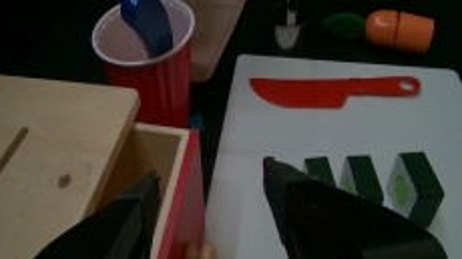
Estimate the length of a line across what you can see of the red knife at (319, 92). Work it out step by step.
Actual size ≈ 17.8 cm
Edges: (258, 93), (418, 91)
Size in pixels = √((418 − 258)² + (93 − 91)²) = 160 px
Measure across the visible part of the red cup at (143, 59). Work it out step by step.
Actual size ≈ 8.0 cm
Edges: (99, 57), (189, 63)
Size in pixels = √((189 − 99)² + (63 − 57)²) = 90 px
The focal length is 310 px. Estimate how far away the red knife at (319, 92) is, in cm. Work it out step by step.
Depth = focal length × actual size / size in pixels = 310 × 17.8 / 160 = 34.5 cm
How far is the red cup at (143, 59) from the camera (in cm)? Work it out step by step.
Depth = focal length × actual size / size in pixels = 310 × 8.0 / 90 = 27.6 cm
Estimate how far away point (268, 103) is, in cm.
36.3
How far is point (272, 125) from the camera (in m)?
0.342
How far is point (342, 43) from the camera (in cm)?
41.8
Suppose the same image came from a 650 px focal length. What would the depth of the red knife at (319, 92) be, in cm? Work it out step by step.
Depth = focal length × actual size / size in pixels = 650 × 17.8 / 160 = 72.3 cm
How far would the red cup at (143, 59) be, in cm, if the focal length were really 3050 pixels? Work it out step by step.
Depth = focal length × actual size / size in pixels = 3050 × 8.0 / 90 = 271.1 cm
